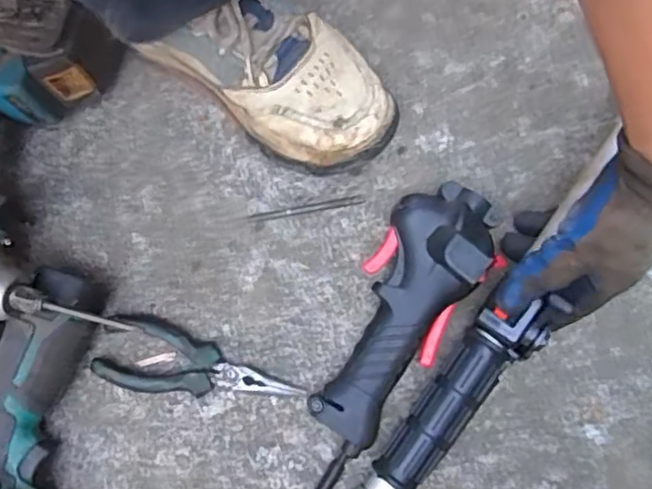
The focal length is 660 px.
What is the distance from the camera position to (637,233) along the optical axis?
38.8cm

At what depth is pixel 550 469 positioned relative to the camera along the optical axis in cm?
49.4

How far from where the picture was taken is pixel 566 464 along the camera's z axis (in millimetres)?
496

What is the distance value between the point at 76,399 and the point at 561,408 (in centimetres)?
37.2

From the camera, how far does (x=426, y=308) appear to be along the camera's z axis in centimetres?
48.3

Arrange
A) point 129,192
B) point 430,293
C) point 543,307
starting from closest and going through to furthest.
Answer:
point 543,307, point 430,293, point 129,192

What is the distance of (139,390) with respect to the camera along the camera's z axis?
0.492m

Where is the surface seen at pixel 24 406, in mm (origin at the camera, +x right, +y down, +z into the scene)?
(-209, 113, 462)

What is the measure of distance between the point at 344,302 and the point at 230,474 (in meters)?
0.155

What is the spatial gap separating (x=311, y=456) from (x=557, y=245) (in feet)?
0.782

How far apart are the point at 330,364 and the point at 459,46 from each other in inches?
11.72

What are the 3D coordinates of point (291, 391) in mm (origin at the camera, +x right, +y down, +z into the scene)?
(-26, 112, 502)

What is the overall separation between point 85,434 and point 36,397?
54 millimetres

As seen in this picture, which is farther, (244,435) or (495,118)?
(495,118)

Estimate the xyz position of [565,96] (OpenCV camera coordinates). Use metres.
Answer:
(0.207, -0.128, 0.566)

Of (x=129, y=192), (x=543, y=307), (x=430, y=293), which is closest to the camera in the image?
(x=543, y=307)

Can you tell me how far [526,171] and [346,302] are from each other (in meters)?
0.187

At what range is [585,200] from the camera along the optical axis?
0.410 metres

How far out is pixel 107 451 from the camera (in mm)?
498

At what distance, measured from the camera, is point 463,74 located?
0.570 meters

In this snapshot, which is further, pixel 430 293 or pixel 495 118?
pixel 495 118

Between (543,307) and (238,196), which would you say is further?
(238,196)

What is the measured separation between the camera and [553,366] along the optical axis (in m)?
0.512
